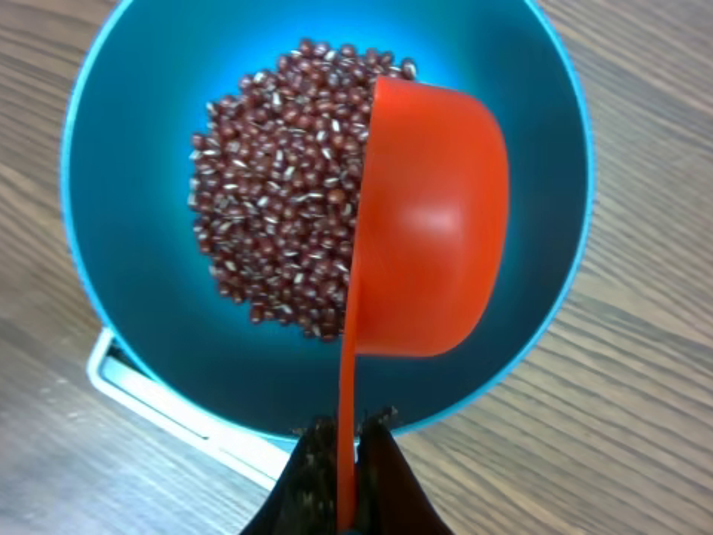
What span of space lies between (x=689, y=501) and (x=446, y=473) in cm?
12.8

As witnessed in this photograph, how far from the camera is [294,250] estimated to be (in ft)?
0.638

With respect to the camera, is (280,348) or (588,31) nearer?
(280,348)

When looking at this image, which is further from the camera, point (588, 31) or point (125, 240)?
point (588, 31)

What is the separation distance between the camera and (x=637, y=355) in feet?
0.810

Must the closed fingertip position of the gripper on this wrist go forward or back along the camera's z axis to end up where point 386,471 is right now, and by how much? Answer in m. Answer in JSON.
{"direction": "back", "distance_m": 0.025}

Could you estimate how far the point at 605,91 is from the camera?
241 mm

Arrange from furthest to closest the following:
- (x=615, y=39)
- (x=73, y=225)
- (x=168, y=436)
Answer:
(x=168, y=436)
(x=615, y=39)
(x=73, y=225)

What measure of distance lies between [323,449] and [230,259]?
0.141 m

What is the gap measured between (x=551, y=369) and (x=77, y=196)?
227mm

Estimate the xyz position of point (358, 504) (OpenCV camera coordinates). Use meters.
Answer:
(0.000, 0.033, 0.067)

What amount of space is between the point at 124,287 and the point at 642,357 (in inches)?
9.65

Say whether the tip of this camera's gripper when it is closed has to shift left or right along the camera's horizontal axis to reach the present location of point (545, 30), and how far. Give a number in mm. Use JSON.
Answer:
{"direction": "right", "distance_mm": 55}

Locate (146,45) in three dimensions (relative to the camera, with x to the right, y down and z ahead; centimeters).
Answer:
(-7.1, -7.5, 16.1)

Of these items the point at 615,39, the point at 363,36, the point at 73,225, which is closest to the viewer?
the point at 73,225

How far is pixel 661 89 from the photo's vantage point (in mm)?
239

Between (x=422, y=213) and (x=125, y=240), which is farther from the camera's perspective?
(x=125, y=240)

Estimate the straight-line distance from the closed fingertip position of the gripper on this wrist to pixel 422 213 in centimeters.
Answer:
4.9

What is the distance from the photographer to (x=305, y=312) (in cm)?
20.1

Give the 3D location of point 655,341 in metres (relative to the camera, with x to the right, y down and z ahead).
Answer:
(0.154, 0.038, 0.246)

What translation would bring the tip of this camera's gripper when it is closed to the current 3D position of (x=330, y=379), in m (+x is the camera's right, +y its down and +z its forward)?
(-0.010, 0.009, 0.092)

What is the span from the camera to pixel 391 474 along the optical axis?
6.9cm

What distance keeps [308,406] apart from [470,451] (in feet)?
0.405

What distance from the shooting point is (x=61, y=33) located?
25.4cm

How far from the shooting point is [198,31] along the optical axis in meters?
0.173

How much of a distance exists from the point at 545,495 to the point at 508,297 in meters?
0.145

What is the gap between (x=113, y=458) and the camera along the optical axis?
0.265 metres
